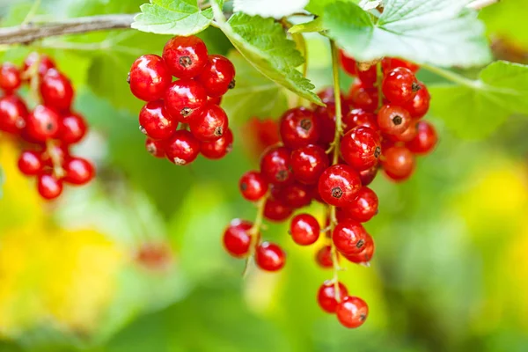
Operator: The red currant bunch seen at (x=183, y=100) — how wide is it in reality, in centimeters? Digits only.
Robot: 2.0
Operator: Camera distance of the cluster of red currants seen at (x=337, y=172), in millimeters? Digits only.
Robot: 189
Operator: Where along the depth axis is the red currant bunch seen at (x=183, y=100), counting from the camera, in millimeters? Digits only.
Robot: 185
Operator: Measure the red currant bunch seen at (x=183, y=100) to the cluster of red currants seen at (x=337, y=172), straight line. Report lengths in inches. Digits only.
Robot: 1.4
